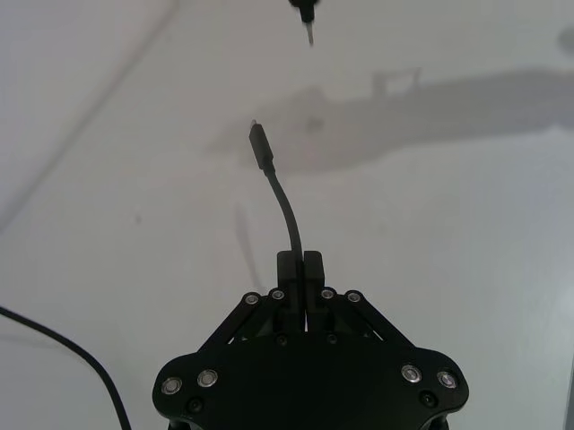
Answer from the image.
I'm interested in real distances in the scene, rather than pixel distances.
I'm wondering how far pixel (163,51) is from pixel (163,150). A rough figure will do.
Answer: 0.21 meters.
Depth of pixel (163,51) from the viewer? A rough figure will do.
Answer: 0.49 meters.
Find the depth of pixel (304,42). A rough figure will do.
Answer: 0.41 meters.
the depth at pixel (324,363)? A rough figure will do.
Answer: 0.10 meters.
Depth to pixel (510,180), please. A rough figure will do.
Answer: 0.26 meters.
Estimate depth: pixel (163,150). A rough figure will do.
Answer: 0.37 meters.
